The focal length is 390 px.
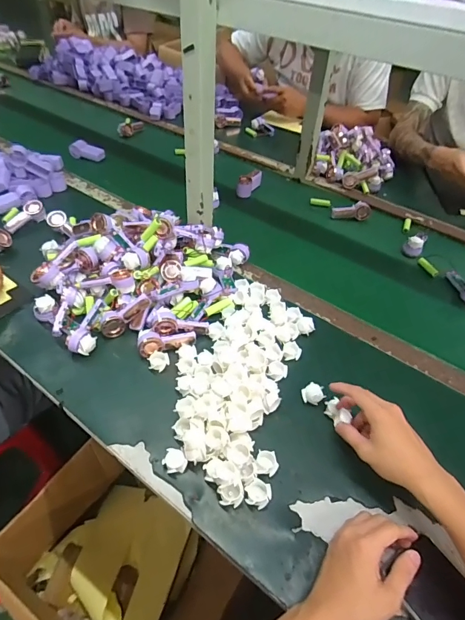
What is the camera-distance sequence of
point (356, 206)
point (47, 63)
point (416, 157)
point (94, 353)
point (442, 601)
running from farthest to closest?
point (47, 63) > point (416, 157) > point (356, 206) > point (94, 353) > point (442, 601)

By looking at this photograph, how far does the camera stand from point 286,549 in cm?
45.4

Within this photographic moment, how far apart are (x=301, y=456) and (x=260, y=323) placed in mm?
223

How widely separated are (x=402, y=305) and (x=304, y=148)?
0.49m

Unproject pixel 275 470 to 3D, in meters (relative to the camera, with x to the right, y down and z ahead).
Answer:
(0.056, 0.210, 0.504)

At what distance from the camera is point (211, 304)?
27.07 inches

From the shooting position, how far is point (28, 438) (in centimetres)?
101.1

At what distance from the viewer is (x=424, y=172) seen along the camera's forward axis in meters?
1.06

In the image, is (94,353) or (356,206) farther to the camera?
(356,206)

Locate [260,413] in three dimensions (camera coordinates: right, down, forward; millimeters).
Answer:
(40, 146, 545)

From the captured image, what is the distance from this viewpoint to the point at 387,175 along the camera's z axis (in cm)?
106.6

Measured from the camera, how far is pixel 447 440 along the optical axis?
56.3cm

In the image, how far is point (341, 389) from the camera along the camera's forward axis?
51.6cm

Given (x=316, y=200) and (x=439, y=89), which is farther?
(x=439, y=89)

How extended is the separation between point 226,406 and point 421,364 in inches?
13.68

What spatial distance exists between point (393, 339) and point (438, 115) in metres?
0.98

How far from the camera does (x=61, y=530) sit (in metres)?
0.90

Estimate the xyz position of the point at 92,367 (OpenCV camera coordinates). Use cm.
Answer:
(-22.2, 9.1, 61.0)

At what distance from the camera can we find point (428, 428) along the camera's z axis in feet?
1.90

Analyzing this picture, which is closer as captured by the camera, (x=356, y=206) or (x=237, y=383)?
(x=237, y=383)

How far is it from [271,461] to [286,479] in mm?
30

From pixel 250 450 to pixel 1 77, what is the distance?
5.825 feet

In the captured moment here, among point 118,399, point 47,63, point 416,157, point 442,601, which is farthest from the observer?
point 47,63
